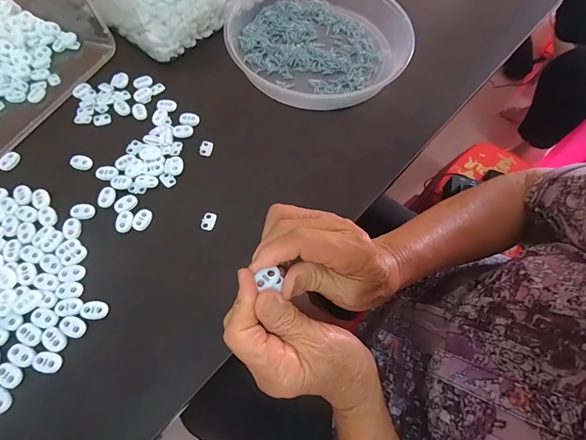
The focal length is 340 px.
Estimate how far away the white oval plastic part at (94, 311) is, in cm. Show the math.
Opposite edges: (80, 310), (109, 310)
Physical span: about 2.5 cm
Span in pixels = 109 - 80 = 29 px
Distance = focal length * physical span / span in pixels = 340 * 2.5 / 29 = 29.3 cm
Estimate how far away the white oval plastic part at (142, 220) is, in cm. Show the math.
Opposite edges: (142, 209), (142, 231)
Physical span: about 2.2 cm
Span in pixels = 231 - 209 = 22 px
Distance = focal length * physical span / span in pixels = 340 * 2.2 / 22 = 34.0 cm
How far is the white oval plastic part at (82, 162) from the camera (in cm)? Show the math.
Opposite edges: (69, 160), (92, 165)
Physical span: about 2.6 cm
Span in pixels = sqrt((92 - 69)^2 + (165 - 160)^2) = 24 px
Distance = focal length * physical span / span in pixels = 340 * 2.6 / 24 = 36.8 cm
